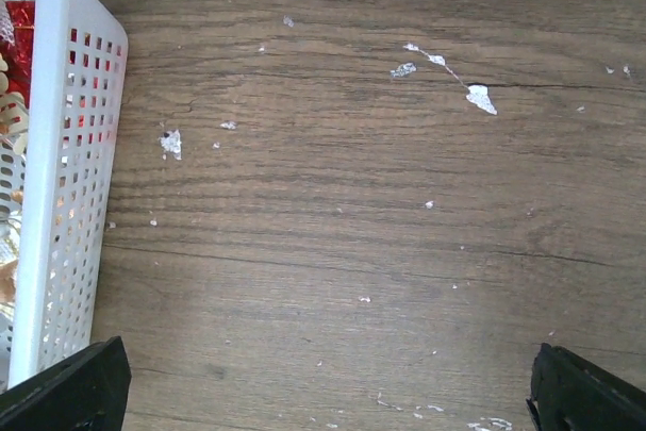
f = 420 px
Determine whether the white basket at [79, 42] is positioned to the right of the gripper in the frame. Reply YES or NO. NO
how far till the fingertips are even with the white basket
Measure in centimetres. A rough figure will do. 15
For pointing straight at the white basket, is the needed shift up or down in the camera frame? up
